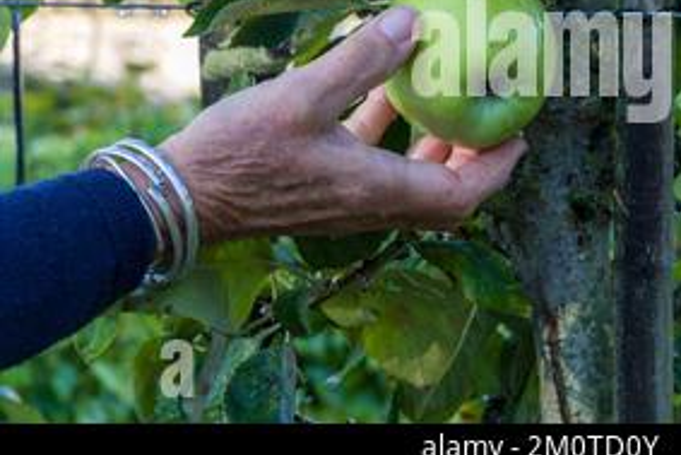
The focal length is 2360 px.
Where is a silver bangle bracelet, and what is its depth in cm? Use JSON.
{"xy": [157, 205], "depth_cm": 103.3}
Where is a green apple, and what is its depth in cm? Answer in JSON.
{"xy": [472, 54], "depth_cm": 98.4}
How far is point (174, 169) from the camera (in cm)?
103.5
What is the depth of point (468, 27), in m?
0.985
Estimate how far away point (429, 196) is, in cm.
104.0
